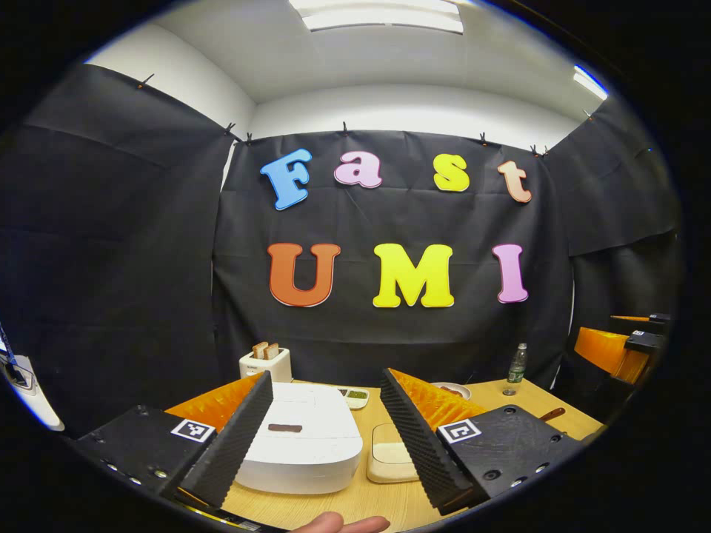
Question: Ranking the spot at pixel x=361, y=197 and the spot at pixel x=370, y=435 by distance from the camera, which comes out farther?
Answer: The spot at pixel x=361, y=197.

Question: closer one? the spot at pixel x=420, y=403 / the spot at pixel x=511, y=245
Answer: The spot at pixel x=420, y=403.

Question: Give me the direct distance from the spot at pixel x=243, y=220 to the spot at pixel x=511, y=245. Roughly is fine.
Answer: About 1.22 meters.

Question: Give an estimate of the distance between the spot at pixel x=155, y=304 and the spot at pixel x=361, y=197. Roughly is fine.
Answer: About 0.97 meters.

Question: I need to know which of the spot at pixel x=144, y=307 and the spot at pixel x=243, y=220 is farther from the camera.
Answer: The spot at pixel x=243, y=220.

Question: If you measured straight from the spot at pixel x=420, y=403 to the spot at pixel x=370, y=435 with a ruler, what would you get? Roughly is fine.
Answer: About 0.53 meters.

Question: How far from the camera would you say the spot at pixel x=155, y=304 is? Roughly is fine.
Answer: About 0.63 meters.

